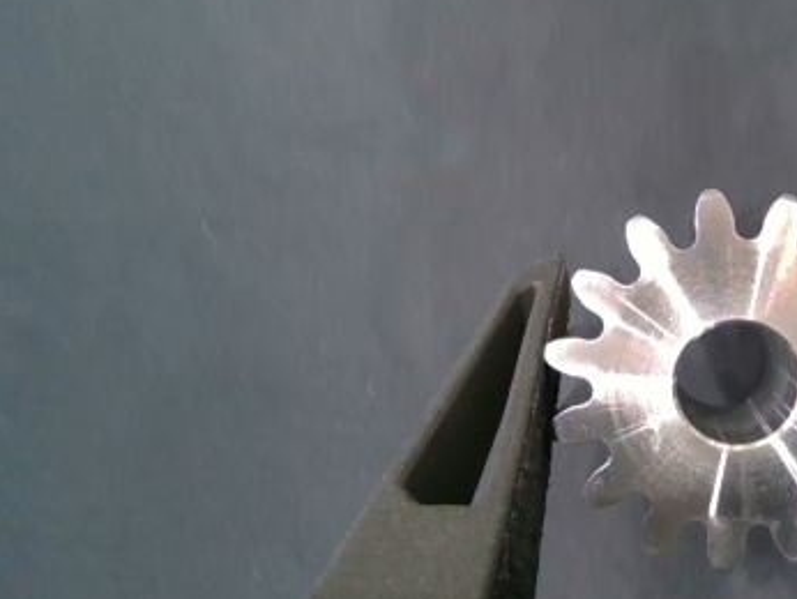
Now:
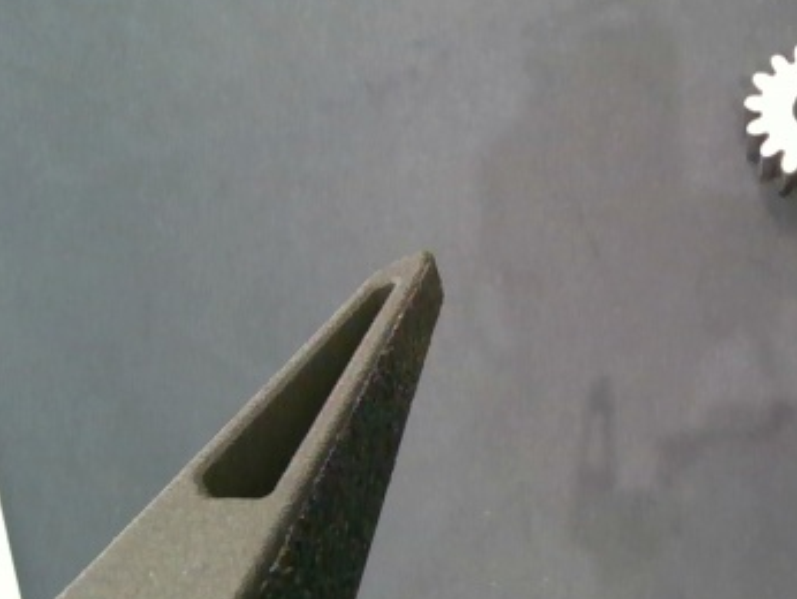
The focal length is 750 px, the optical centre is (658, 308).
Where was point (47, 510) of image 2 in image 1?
out of view
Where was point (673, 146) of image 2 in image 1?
hidden
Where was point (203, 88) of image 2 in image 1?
out of view
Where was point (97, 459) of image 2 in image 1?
out of view
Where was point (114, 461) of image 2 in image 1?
out of view
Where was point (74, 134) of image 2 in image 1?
out of view
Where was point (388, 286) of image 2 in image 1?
on the gripper
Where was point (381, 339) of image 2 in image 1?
on the gripper
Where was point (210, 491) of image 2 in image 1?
on the gripper
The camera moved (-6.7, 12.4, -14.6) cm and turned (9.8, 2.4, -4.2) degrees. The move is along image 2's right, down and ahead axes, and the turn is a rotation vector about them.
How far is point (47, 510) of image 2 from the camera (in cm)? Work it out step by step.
In image 1: out of view, so can't triangulate
Depth ~ 31.2 cm
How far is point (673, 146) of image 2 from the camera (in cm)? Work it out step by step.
In image 1: hidden, so can't triangulate
Depth ~ 30.9 cm
